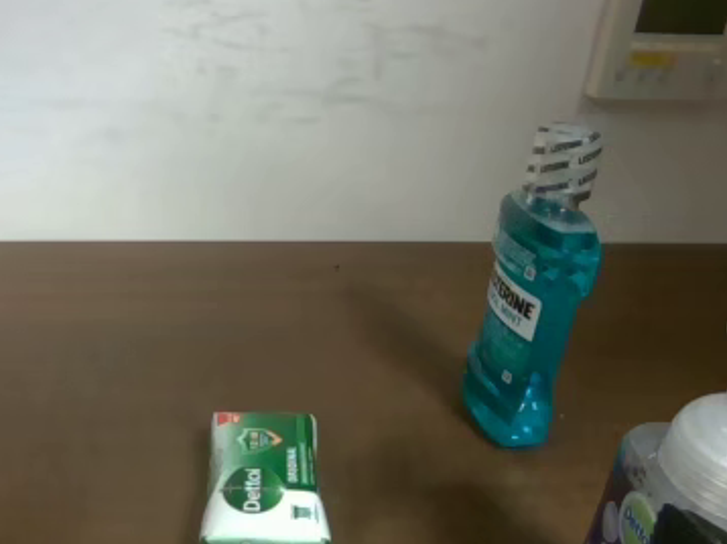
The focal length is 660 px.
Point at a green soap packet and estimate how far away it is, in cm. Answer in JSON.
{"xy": [262, 532], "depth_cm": 28.5}
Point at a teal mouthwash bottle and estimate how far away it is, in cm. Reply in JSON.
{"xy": [547, 242], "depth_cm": 32.8}
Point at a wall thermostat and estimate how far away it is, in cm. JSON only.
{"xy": [719, 29], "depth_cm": 56.4}
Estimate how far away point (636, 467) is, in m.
0.225
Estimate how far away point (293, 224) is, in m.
0.629
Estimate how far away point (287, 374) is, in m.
0.439
